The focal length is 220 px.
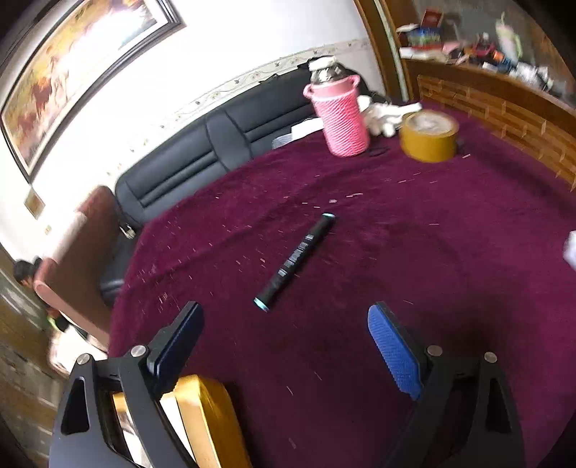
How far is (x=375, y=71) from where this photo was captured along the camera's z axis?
120.5 centimetres

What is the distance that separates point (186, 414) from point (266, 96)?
1379 mm

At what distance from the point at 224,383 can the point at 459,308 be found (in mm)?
243

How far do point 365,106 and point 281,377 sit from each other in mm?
466

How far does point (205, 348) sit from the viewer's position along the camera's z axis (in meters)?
0.23

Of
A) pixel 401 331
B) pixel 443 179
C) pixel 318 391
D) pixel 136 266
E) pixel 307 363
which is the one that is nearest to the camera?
pixel 401 331

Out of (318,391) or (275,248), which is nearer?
(318,391)

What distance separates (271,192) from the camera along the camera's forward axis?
0.38m

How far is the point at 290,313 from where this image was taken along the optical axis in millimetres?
221

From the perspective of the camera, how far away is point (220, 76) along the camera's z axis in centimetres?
109.4

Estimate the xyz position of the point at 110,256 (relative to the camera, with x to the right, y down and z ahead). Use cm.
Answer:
(-112.1, 9.4, 107.7)

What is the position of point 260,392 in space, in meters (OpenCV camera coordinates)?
(-0.025, 0.142, 0.173)

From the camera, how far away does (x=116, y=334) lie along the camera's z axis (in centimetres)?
29.2

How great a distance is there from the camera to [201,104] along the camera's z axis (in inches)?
46.35

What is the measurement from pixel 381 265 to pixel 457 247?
0.09 m

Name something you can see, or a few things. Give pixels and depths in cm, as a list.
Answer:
- tape roll [428, 138]: 26.3 cm
- yellow tray [205, 417]: 13.2 cm
- maroon bench [414, 223]: 23.2 cm
- black marker [294, 262]: 24.8 cm

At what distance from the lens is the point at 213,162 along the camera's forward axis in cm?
118.9

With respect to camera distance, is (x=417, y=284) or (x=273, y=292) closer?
(x=417, y=284)
